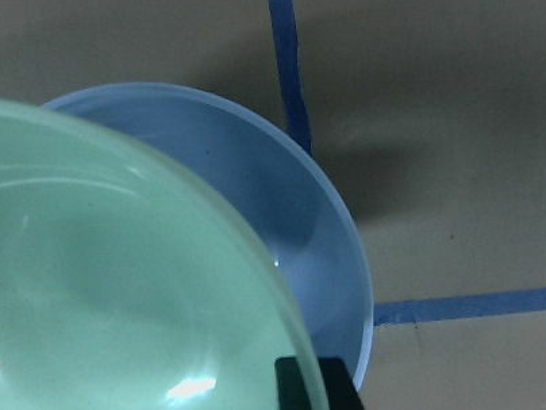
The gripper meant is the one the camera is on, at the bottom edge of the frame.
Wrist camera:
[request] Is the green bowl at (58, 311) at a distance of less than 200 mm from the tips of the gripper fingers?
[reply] Yes.
